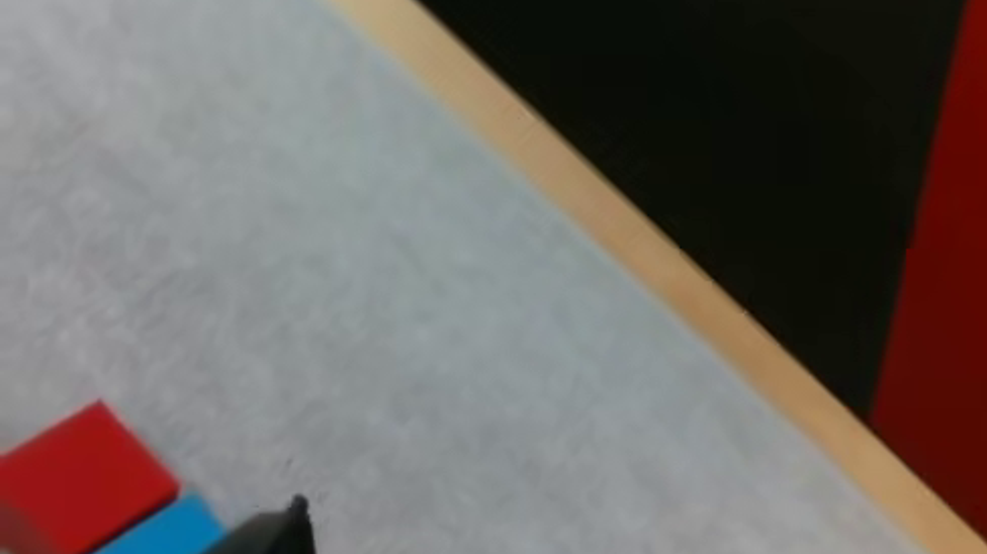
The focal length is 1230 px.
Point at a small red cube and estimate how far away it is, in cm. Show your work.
Location: (77, 484)
Edge pixels: (13, 552), (132, 434)
Apparent size = sqrt((132 - 13)**2 + (552 - 434)**2) = 168 px
Physical size ~ 4.9 cm
Depth = focal length * physical size / apparent size = 1230 * 4.9 / 168 = 35.9 cm
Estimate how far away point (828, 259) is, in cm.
89.2
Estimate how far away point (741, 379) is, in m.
0.549
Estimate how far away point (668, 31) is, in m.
0.877
